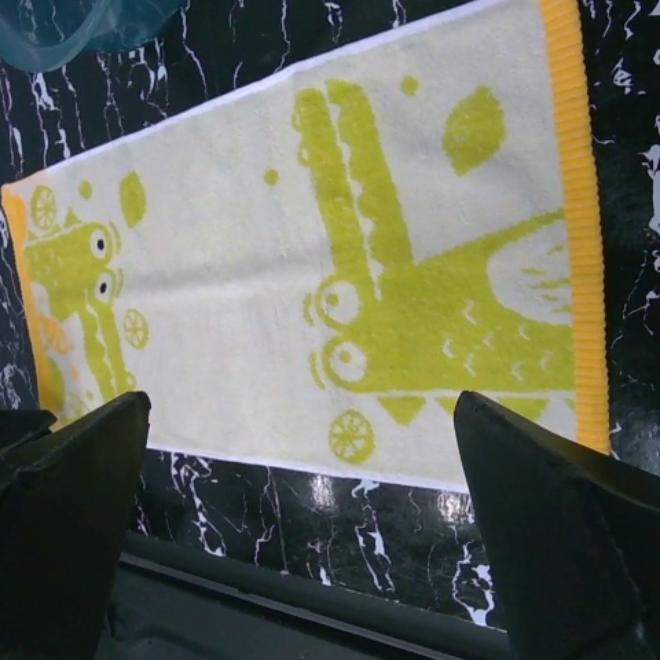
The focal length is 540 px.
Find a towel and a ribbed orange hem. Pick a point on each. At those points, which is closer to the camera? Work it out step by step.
Towel: pixel (330, 250), depth ≈ 31.3 cm
Ribbed orange hem: pixel (556, 24), depth ≈ 22.9 cm
Compare the depths: 22.9 < 31.3
Closer to the camera: ribbed orange hem
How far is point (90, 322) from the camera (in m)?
0.464
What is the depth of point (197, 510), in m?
0.430
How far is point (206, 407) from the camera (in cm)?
39.7
